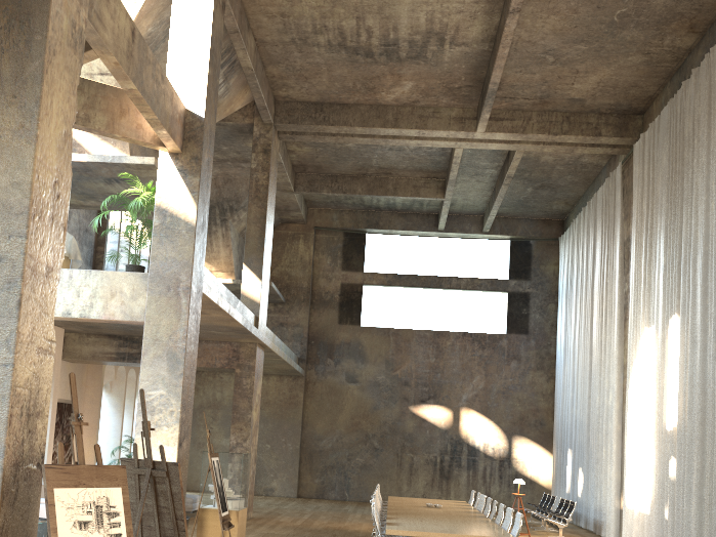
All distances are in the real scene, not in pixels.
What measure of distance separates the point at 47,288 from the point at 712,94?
1263cm

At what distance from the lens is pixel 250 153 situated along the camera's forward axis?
74.4 ft

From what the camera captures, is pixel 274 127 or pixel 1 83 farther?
pixel 274 127

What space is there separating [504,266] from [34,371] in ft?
175

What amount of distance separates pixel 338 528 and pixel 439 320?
1520 inches

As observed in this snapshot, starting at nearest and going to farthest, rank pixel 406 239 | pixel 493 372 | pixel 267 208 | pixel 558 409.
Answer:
pixel 267 208 → pixel 558 409 → pixel 493 372 → pixel 406 239

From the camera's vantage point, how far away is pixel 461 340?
28920 millimetres

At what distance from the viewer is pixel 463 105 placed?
20292 millimetres

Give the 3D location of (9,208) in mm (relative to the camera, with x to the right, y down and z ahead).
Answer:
(-2145, -366, 5545)

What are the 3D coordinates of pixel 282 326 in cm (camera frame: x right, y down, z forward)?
(-244, 187, 2890)

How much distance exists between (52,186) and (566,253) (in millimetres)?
23142

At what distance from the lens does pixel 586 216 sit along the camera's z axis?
980 inches

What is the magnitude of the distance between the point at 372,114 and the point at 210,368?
6.72 meters

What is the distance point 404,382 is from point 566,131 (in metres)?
11.2

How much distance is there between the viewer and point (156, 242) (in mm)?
12567

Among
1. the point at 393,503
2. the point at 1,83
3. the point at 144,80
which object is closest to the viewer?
the point at 1,83

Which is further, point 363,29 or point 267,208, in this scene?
point 267,208

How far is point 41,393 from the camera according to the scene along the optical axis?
18.9 ft

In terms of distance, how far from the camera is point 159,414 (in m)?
12.1

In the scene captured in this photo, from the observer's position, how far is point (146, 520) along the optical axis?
7.34 metres

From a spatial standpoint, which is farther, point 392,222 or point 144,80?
point 392,222

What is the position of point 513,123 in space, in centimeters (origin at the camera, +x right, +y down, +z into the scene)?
(343, -317, 2034)

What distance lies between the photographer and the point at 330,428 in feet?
93.5
